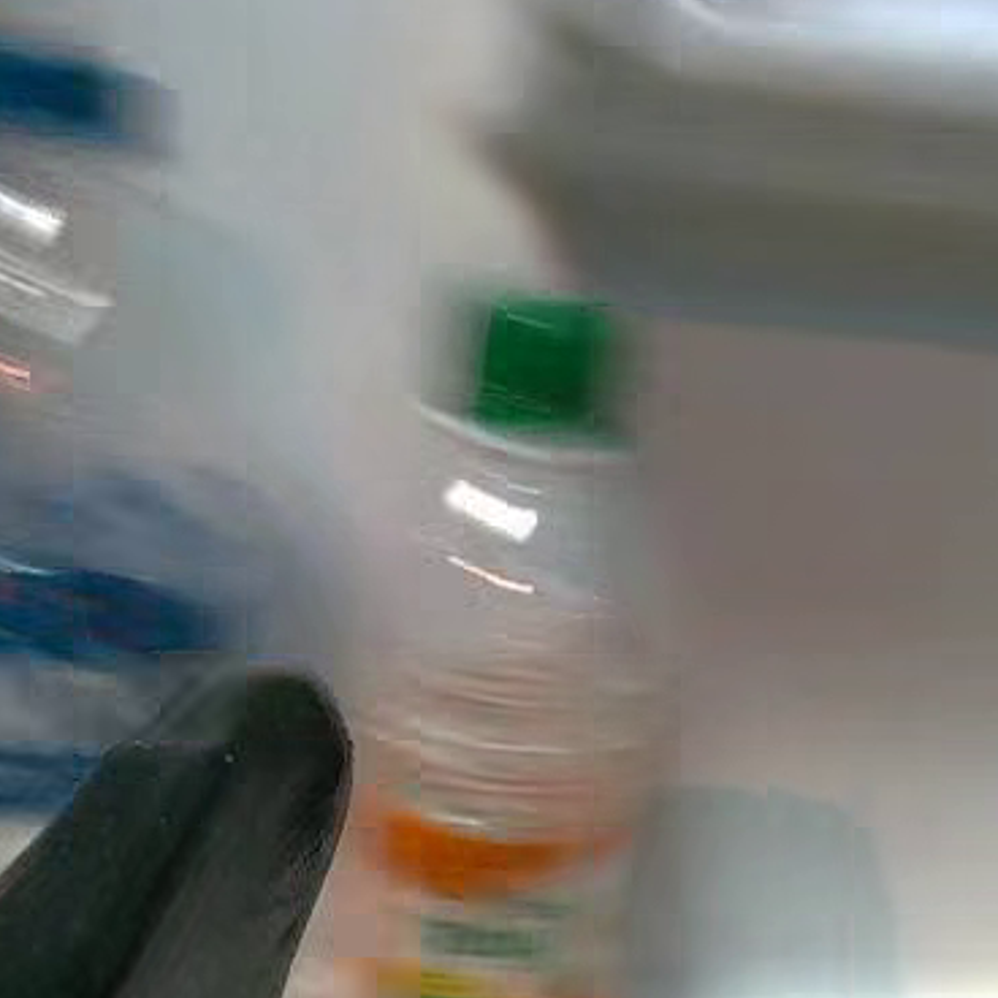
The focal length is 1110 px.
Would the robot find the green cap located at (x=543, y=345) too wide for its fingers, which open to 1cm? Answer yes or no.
yes
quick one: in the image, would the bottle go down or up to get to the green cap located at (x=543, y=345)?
up
